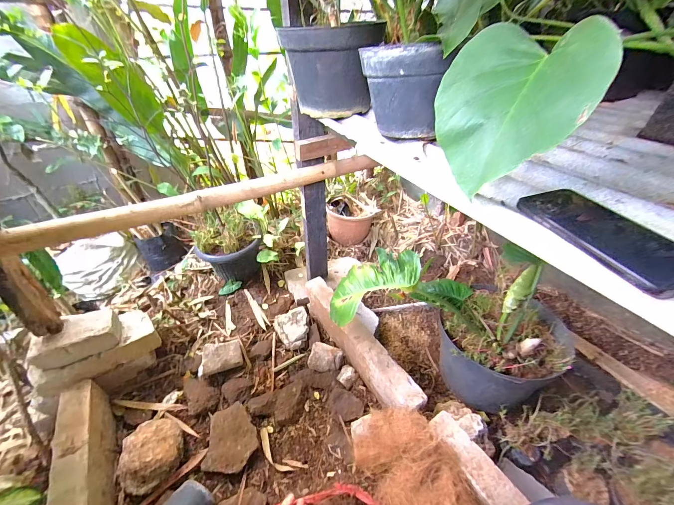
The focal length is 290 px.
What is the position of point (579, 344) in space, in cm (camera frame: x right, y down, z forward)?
(87.5, 33.3, 105.1)

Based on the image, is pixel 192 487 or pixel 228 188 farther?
pixel 228 188

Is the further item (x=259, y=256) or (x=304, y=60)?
(x=259, y=256)

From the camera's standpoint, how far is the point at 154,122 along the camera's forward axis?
114.3 centimetres

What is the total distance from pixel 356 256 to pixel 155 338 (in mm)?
953

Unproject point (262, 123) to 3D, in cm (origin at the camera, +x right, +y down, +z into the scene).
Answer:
(-39.2, -68.2, 153.6)

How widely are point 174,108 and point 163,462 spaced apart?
1.40 meters

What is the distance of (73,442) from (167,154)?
3.300 feet

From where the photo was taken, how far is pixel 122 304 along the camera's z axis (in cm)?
127.9

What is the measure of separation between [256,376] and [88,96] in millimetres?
1189

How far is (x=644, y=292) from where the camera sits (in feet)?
0.83

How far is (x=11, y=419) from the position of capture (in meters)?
0.94

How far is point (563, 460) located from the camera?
756 millimetres

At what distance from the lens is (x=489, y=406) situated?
35.00 inches

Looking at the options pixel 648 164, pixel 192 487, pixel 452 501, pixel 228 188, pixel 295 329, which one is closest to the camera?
pixel 648 164

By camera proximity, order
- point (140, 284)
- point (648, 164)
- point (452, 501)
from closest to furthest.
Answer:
point (648, 164) → point (452, 501) → point (140, 284)

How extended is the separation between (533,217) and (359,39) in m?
0.56

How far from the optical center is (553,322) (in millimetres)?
909

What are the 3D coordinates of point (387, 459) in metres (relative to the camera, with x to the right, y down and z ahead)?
(0.124, 0.513, 0.718)

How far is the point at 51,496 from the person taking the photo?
0.63 metres

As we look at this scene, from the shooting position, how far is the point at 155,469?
0.75 metres

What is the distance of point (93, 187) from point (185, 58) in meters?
0.86

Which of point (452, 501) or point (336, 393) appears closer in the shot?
point (452, 501)
